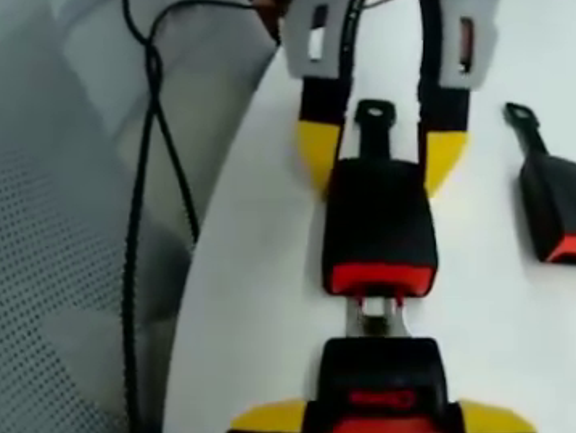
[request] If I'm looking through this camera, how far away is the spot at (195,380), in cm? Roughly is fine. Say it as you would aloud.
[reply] Fourteen centimetres.
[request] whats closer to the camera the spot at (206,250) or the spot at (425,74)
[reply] The spot at (425,74).
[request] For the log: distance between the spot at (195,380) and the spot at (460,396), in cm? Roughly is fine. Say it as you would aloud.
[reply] Twelve centimetres.
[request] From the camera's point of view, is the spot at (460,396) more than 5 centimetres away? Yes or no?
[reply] Yes.
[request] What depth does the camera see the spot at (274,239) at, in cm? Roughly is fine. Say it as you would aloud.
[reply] Eighteen centimetres.
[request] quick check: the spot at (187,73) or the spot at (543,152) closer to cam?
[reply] The spot at (543,152).
